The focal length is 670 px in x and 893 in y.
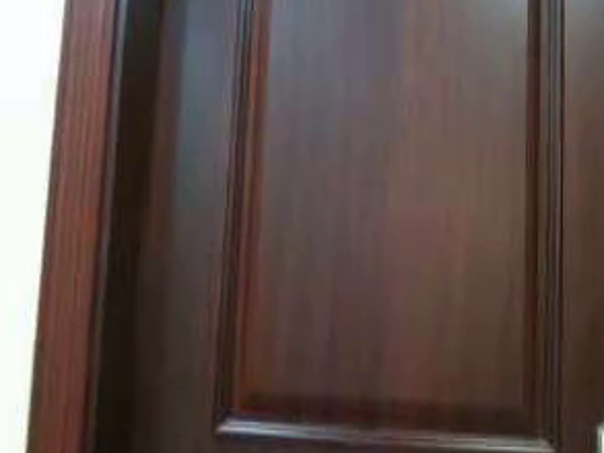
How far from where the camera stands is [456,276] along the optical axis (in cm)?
84.2

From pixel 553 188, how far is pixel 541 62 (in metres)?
0.130

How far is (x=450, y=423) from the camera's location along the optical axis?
80.7cm

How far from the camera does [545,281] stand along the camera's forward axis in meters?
0.825

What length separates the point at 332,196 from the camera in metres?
0.884

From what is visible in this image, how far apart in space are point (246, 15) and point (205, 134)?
0.139m

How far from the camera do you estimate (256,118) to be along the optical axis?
3.012ft

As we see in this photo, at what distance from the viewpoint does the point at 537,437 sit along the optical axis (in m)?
0.789

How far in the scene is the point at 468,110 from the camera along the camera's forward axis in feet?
2.897

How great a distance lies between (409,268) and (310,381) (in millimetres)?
167

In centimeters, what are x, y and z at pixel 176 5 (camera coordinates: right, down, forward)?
(-17.0, -22.7, 96.0)

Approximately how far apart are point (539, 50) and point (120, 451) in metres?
0.665

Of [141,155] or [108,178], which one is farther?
[141,155]

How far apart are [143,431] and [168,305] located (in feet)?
0.410

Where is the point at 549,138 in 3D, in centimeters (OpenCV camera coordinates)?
(32.3, -8.5, 85.9)

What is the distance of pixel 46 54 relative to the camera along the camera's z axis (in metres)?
0.879

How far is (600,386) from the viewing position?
0.789 metres

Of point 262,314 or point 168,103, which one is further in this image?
point 168,103

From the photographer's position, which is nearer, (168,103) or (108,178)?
(108,178)

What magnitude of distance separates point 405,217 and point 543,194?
0.178 meters

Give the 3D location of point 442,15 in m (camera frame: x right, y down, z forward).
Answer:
(0.191, -0.212, 0.914)
